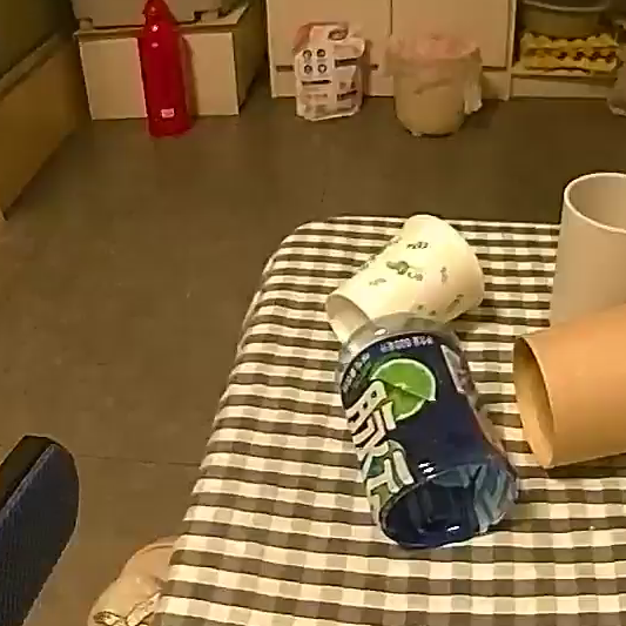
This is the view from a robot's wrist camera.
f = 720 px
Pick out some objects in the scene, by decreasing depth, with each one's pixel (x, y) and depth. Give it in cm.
1. trash bin: [437, 79]; 180.3 cm
2. white paper cup: [429, 269]; 43.5 cm
3. blue plastic bottle: [435, 472]; 29.7 cm

